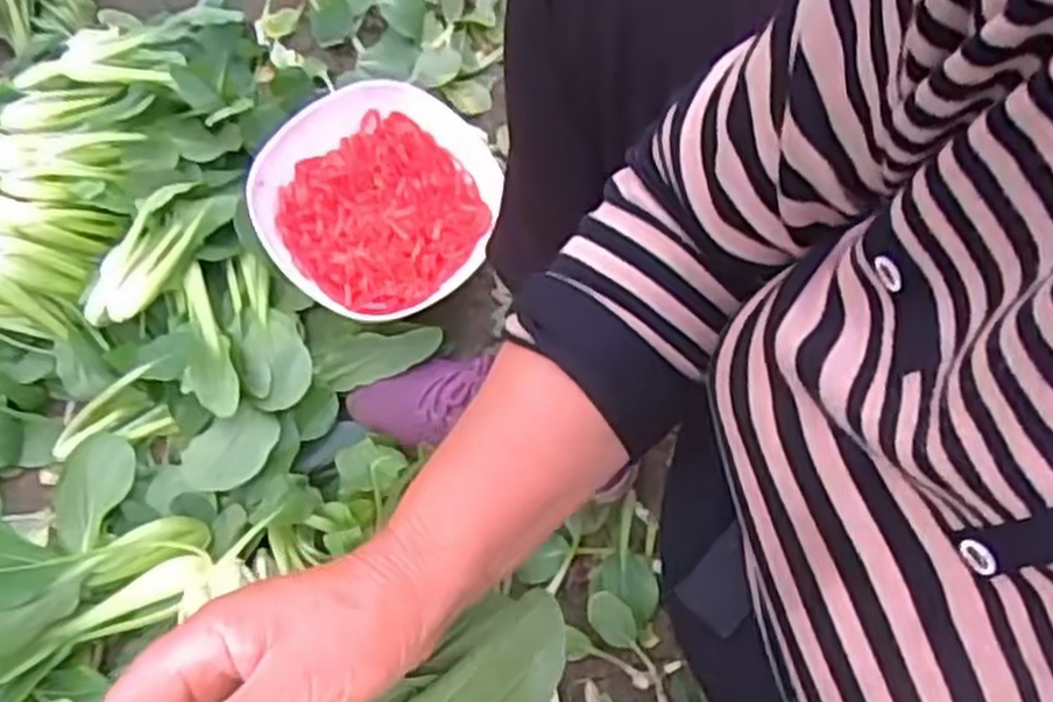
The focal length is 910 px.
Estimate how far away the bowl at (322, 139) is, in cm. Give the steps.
Endpoints: (246, 196), (502, 196)
Real span ≈ 22.6 cm
Span in pixels = 502 − 246 = 256 px
Depth = focal length × real span / span in pixels = 910 × 22.6 / 256 = 80.3 cm
